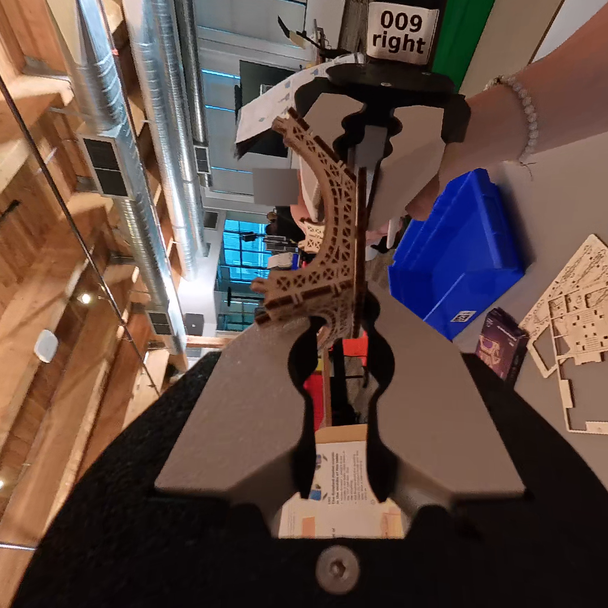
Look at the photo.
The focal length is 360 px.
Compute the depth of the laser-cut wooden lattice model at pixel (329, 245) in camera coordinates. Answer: 4.2 in
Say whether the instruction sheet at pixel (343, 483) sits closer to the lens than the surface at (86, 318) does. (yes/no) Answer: yes
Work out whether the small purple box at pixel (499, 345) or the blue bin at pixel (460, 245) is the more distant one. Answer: the blue bin
